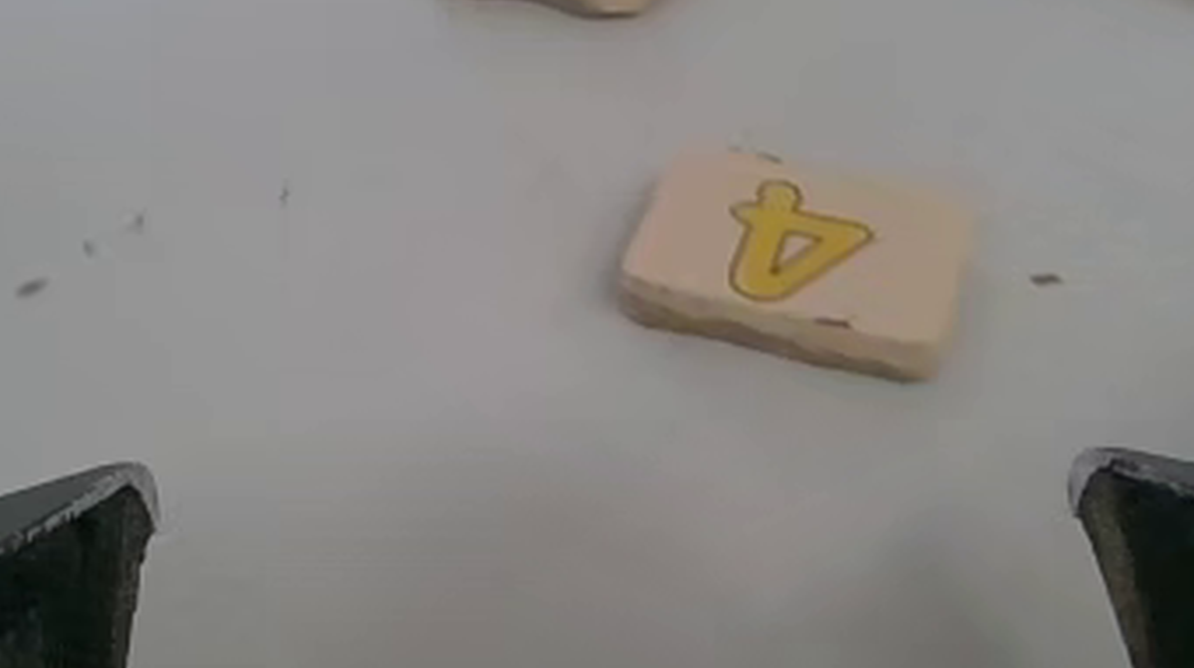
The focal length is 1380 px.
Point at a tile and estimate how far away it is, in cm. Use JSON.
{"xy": [821, 267], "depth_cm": 14.7}
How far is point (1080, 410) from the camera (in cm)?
13.9
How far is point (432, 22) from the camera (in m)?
0.198
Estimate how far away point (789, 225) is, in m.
0.152
